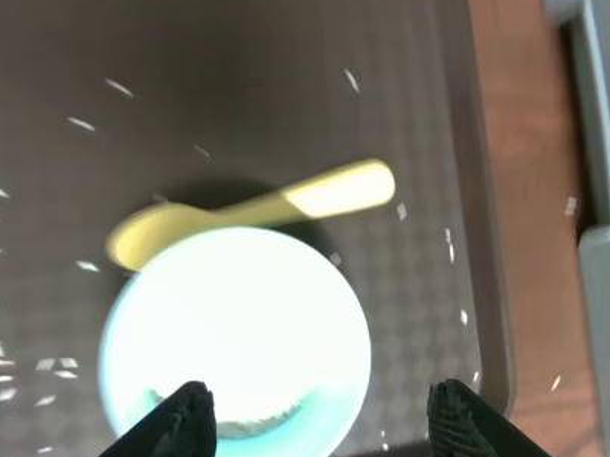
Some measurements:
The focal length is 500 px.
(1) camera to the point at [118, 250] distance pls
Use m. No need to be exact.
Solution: roughly 0.26 m
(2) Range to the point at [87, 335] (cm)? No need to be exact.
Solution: roughly 26 cm
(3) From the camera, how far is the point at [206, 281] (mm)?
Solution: roughly 259 mm
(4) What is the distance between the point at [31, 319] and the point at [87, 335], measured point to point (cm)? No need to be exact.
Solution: roughly 3 cm
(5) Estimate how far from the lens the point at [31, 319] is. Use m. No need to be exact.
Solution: roughly 0.25 m
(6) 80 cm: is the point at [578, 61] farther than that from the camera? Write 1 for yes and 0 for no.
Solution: 0
